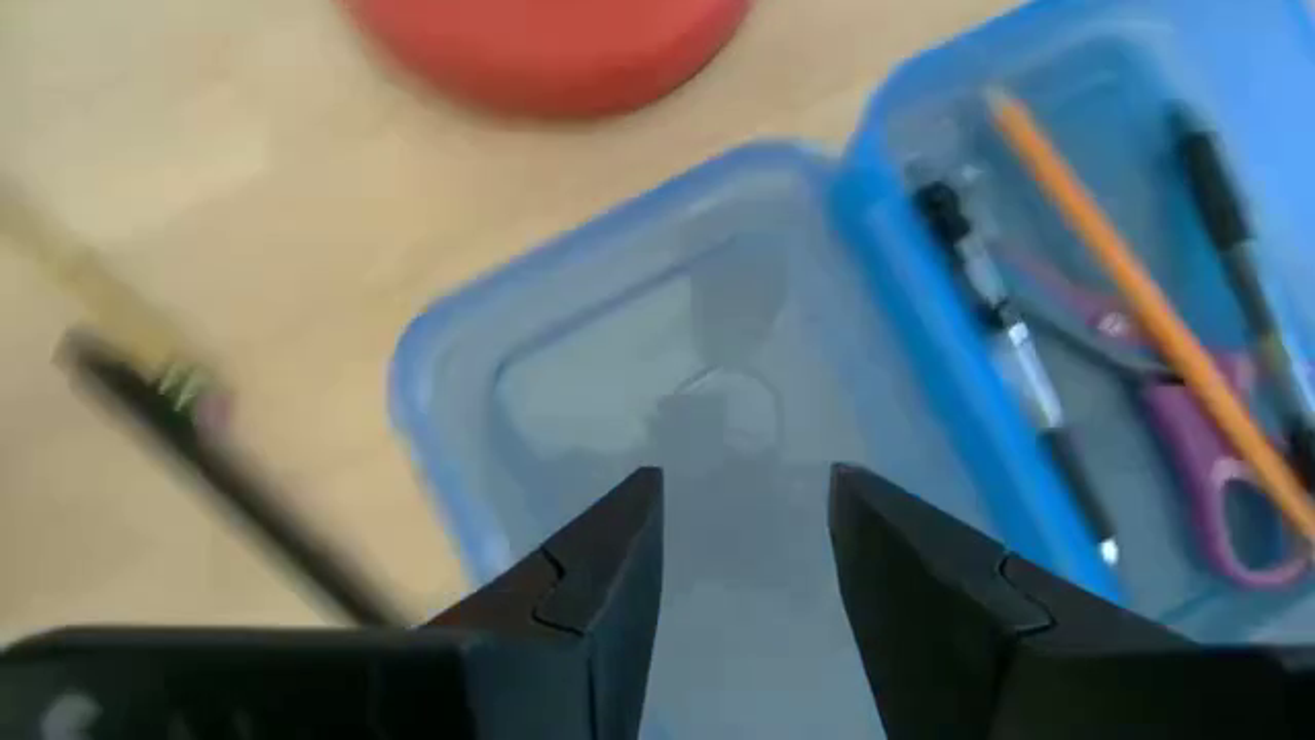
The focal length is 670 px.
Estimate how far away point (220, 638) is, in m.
0.036
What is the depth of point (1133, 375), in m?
0.217
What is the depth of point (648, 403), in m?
0.214
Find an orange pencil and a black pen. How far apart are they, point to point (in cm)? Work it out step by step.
Orange pencil: at (1184, 352), depth ≈ 20.8 cm
Black pen: at (937, 202), depth ≈ 21.9 cm
Difference across the image ≈ 8.9 cm
Depth difference = 21.9 − 20.8 = 1.1 cm
Distance = √(difference across the image² + depth difference²) = √(8.9² + 1.1²) = 9.0 cm
